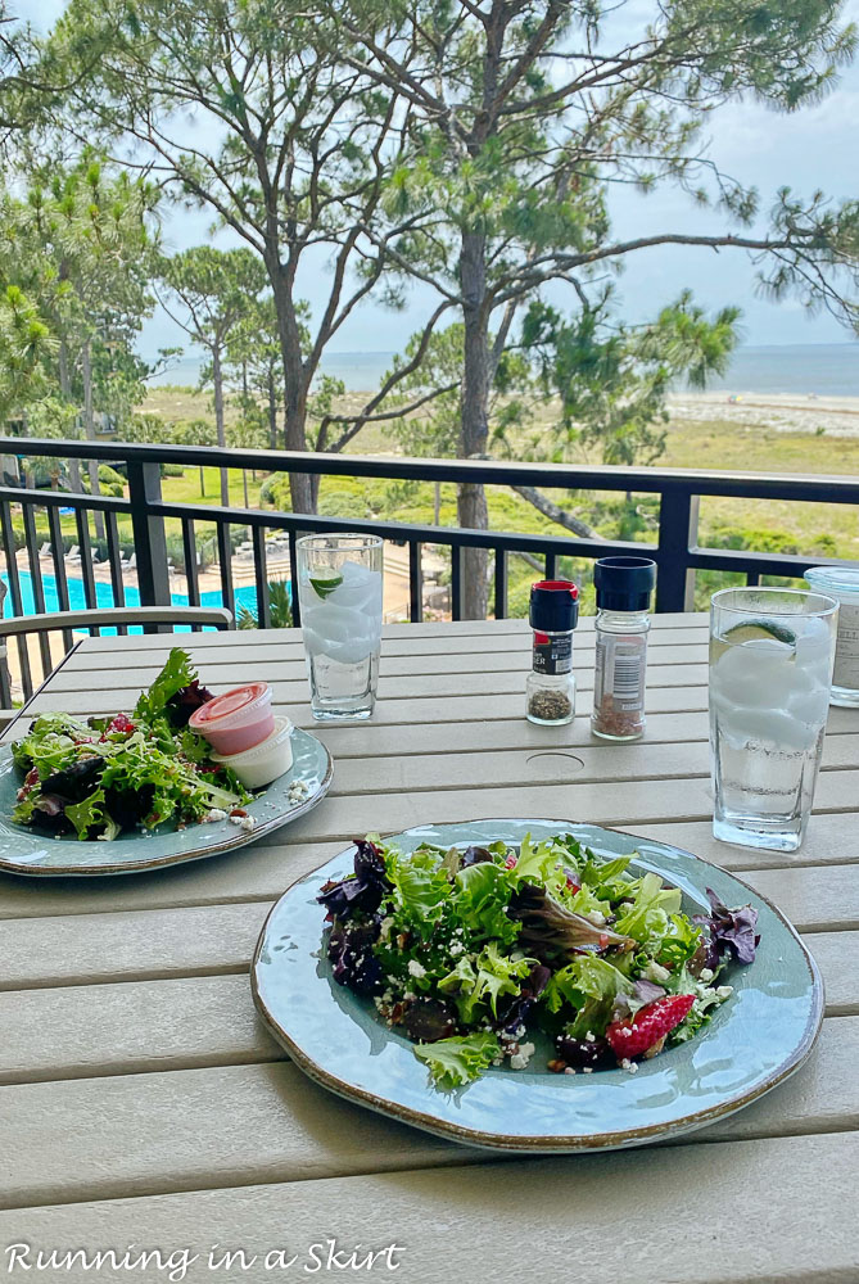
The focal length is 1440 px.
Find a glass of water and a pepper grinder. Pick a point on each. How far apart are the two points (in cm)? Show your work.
Glass of water: at (767, 711), depth ≈ 90.0 cm
Pepper grinder: at (552, 652), depth ≈ 109.3 cm
Gap in the image plane ≈ 12.2 cm
Depth gap = 109.3 - 90.0 = 19.3 cm
Straight-line distance = √(gap in the image plane² + depth gap²) = √(12.2² + 19.3²) = 22.8 cm
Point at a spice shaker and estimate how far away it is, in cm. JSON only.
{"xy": [622, 645], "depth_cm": 105.9}
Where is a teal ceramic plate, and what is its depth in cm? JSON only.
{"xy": [541, 1094], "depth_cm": 68.4}
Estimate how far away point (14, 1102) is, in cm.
70.0
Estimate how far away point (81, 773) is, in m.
0.927
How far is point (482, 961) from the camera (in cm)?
72.7
